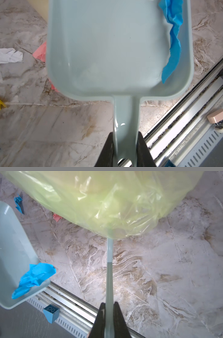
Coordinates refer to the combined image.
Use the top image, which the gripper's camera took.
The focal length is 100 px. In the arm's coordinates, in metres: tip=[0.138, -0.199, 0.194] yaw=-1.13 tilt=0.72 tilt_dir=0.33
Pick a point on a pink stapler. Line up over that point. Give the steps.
Pink stapler: pixel (222, 118)
Going straight down, the gripper lands at: (122, 140)
Offset right in the picture: about 0.275 m
Offset up in the picture: about 0.001 m
Picture right, in the arm's axes = (cos(yaw), sin(yaw)) = (cos(-1.13), sin(-1.13)) = (0.427, -0.904)
Picture up, in the arm's axes = (-sin(yaw), cos(yaw)) = (0.904, 0.427)
Move = offset right * picture right + offset up * picture up = 0.275 * (0.427, -0.904) + 0.001 * (0.904, 0.427) = (0.118, -0.248) m
Goal = tip + move = (0.138, -0.199) + (0.118, -0.248) = (0.256, -0.447) m
Distance to move = sqrt(0.118^2 + (-0.248)^2) = 0.275 m
Lined up before moving (within 0.02 m)? 0.275 >= 0.02, so no
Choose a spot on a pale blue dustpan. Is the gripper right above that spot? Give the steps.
Pale blue dustpan: pixel (114, 39)
Going straight down, the gripper lands at: (122, 140)
Offset right in the picture: about -0.010 m
Offset up in the picture: about 0.090 m
Picture right, in the arm's axes = (cos(yaw), sin(yaw)) = (cos(-1.13), sin(-1.13)) = (0.427, -0.904)
Picture up, in the arm's axes = (-sin(yaw), cos(yaw)) = (0.904, 0.427)
Move = offset right * picture right + offset up * picture up = -0.010 * (0.427, -0.904) + 0.090 * (0.904, 0.427) = (0.077, 0.047) m
Goal = tip + move = (0.138, -0.199) + (0.077, 0.047) = (0.215, -0.152) m
Distance to move = sqrt(0.077^2 + 0.047^2) = 0.090 m
Lined up (within 0.02 m)? 0.090 >= 0.02, so no
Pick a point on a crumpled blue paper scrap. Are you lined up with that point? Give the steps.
Crumpled blue paper scrap: pixel (173, 22)
Going straight down, the gripper lands at: (122, 140)
Offset right in the picture: about 0.050 m
Offset up in the picture: about 0.104 m
Picture right, in the arm's axes = (cos(yaw), sin(yaw)) = (cos(-1.13), sin(-1.13)) = (0.427, -0.904)
Picture up, in the arm's axes = (-sin(yaw), cos(yaw)) = (0.904, 0.427)
Move = offset right * picture right + offset up * picture up = 0.050 * (0.427, -0.904) + 0.104 * (0.904, 0.427) = (0.115, -0.001) m
Goal = tip + move = (0.138, -0.199) + (0.115, -0.001) = (0.253, -0.200) m
Distance to move = sqrt(0.115^2 + (-0.001)^2) = 0.115 m
Lined up (within 0.02 m)? 0.115 >= 0.02, so no
